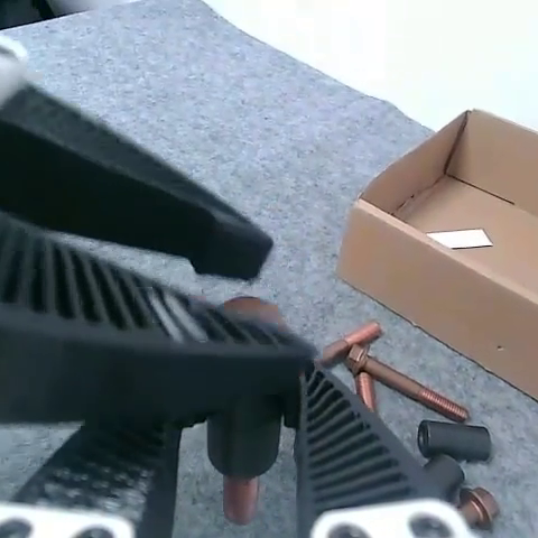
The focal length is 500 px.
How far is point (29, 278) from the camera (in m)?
0.073
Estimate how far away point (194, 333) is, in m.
0.086
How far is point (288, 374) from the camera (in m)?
0.106
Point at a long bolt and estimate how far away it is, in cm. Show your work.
Position in the image: (361, 361)
Opposite edges: (348, 354), (460, 422)
Apparent size = √((460 - 348)² + (422 - 354)²) = 131 px
True size ≈ 7.5 cm
Depth = focal length · true size / apparent size = 500 · 7.5 / 131 = 28.6 cm
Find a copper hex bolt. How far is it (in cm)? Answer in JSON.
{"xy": [478, 503], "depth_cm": 25.6}
